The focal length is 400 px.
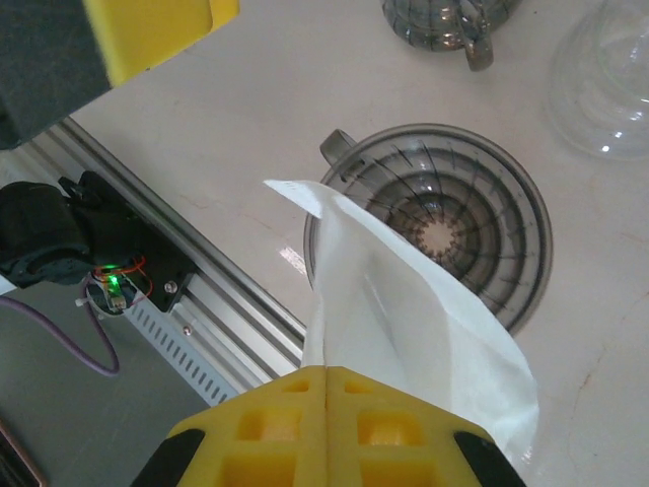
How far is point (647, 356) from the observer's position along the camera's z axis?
27.5 cm

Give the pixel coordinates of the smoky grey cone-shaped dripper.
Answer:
[461,208]

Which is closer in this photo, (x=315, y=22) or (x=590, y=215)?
(x=590, y=215)

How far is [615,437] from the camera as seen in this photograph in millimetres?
286

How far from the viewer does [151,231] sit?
17.41 inches

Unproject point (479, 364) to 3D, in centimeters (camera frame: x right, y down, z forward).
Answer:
(6.4, 5.0, 16.3)

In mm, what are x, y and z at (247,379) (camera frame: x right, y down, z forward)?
(-78, 142, 415)

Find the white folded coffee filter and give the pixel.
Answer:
(406,315)

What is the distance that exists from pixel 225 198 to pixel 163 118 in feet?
0.398

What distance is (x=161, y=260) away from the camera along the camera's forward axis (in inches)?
17.30

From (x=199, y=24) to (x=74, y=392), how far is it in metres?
0.568

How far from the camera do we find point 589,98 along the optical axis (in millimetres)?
278

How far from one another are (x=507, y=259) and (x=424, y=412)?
0.123 metres

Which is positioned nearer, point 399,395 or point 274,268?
point 399,395

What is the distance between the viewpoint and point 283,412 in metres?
0.071

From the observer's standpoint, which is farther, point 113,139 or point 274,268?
point 113,139

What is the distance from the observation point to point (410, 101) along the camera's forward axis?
329 millimetres

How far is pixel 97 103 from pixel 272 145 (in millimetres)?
253

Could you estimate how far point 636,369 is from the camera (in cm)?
27.8
